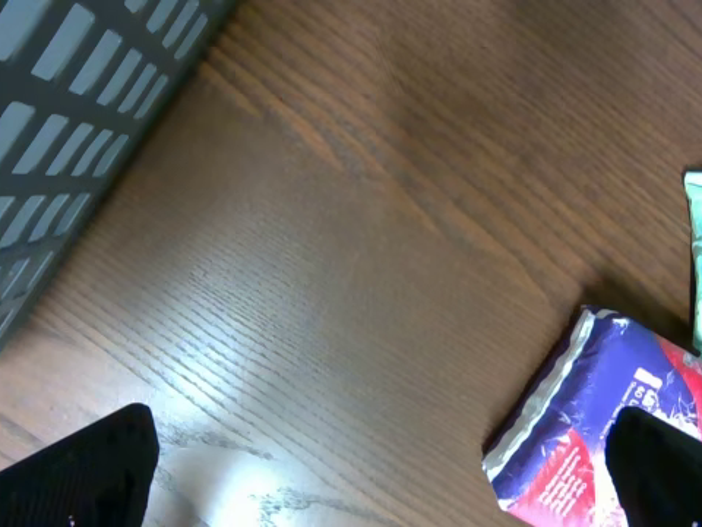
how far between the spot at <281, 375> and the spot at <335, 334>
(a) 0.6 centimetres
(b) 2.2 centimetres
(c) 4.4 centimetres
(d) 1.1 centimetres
(c)
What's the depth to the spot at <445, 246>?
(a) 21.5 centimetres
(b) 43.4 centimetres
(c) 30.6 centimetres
(c)
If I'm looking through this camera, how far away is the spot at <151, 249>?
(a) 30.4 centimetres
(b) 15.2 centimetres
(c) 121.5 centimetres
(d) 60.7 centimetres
(a)
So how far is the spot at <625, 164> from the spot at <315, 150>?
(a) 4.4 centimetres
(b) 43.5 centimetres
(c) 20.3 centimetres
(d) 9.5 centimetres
(c)
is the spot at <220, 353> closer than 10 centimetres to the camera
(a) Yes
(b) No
(b)
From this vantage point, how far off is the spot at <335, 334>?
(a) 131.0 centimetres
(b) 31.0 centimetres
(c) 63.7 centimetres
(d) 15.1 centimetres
(b)
